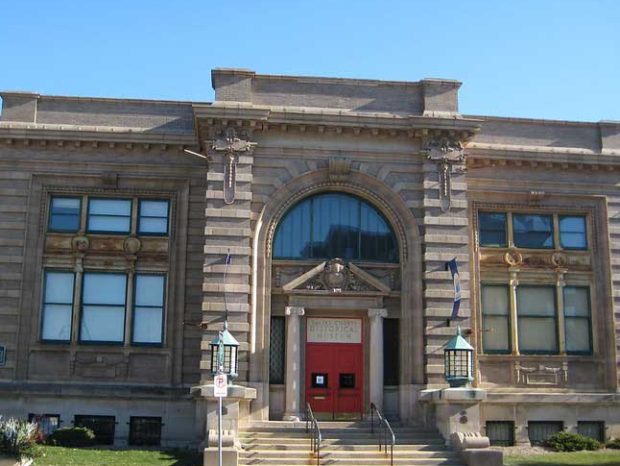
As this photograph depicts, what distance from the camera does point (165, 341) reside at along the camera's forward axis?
95.3ft

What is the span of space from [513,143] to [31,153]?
60.2ft

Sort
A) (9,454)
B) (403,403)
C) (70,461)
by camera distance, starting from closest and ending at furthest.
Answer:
(9,454)
(70,461)
(403,403)

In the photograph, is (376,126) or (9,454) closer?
(9,454)

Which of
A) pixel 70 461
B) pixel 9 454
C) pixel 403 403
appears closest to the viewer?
pixel 9 454

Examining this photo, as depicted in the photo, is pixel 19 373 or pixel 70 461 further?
pixel 19 373

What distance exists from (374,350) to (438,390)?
291 centimetres

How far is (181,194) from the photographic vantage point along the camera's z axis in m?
30.2

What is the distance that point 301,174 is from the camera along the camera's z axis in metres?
28.0

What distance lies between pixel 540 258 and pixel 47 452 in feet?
61.6

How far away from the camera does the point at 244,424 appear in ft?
83.1

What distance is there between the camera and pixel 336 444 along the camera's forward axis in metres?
24.5

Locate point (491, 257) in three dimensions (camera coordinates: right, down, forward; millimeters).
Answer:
(6830, 937, 30276)

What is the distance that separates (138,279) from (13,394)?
5.86 metres

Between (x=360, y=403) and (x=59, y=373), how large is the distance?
10.7m

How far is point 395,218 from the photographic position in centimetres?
2828

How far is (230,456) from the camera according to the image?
22026 mm

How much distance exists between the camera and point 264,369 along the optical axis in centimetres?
2637

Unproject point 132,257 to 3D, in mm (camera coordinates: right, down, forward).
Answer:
(-6534, 885, 29569)

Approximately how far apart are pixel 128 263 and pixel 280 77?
28.9 feet

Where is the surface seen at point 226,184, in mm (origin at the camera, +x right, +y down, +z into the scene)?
(-2819, -1629, 27254)

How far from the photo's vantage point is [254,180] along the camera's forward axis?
2766 centimetres

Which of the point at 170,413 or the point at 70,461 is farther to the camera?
the point at 170,413
